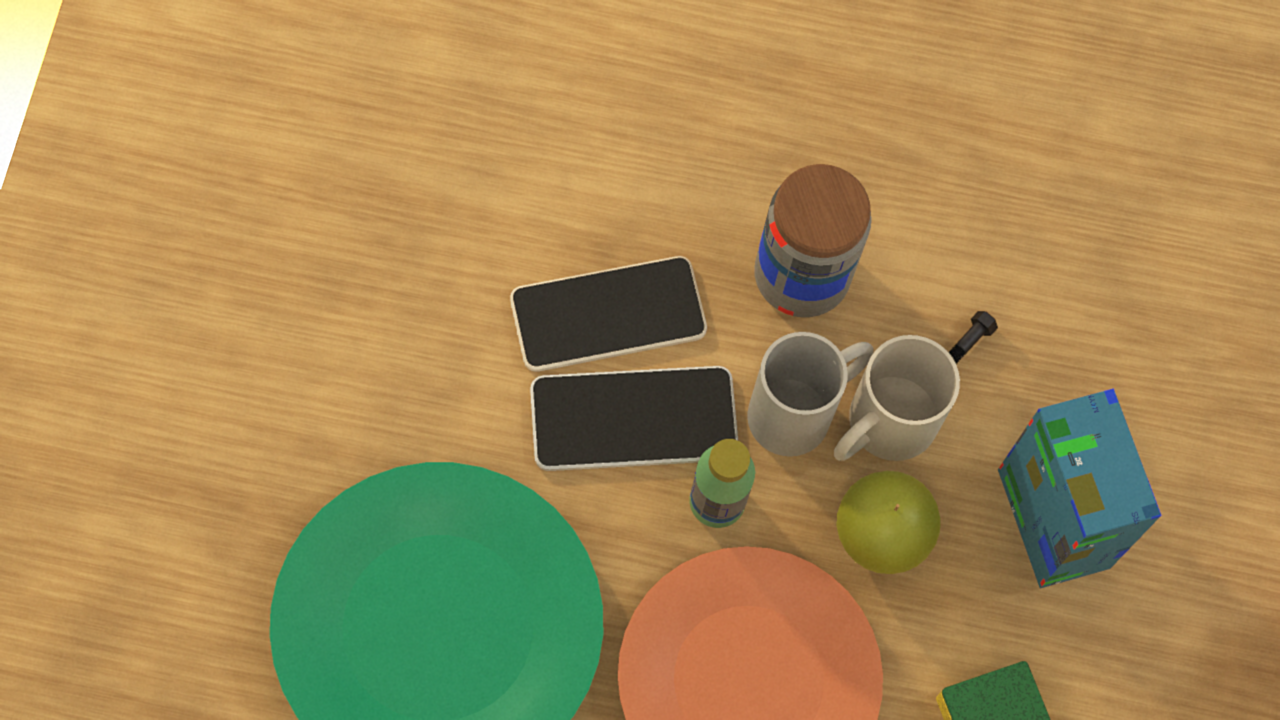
What is the distance between the camera and the spot at pixel (x=9, y=272)?
187 centimetres
How far off is the bottle seen at (x=722, y=484) from whoever took this picture?
174 centimetres
If I'm looking through this camera, how far away is the plate seen at (x=436, y=603)?
179 centimetres
Compute the norm of the vector from the plate seen at (x=436, y=603) to the spot at pixel (x=11, y=313).
42 centimetres
